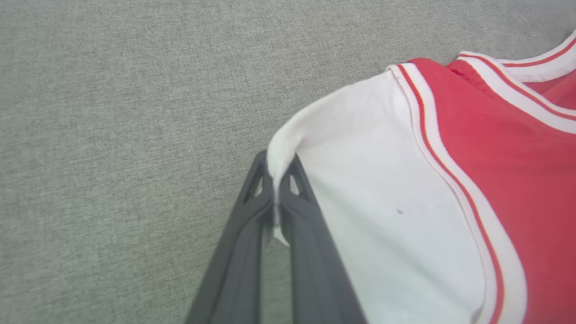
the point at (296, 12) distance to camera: 19.7 centimeters.
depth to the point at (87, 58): 16.8 centimeters.
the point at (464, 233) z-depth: 14.2 centimeters.
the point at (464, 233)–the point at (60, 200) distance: 20.0 centimeters.
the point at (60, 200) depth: 14.0 centimeters.
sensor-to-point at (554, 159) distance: 16.6 centimeters.
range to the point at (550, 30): 22.5 centimeters.
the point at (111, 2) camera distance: 18.6 centimeters.
